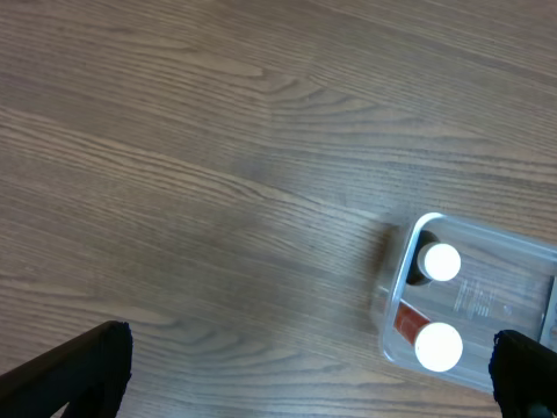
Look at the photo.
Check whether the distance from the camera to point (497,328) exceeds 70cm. No.
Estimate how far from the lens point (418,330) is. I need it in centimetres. 26.4cm.
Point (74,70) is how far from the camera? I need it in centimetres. 41.9cm.
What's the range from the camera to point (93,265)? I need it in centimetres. 40.7cm.
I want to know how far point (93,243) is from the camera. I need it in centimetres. 40.8cm.
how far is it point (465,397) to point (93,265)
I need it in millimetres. 421mm.
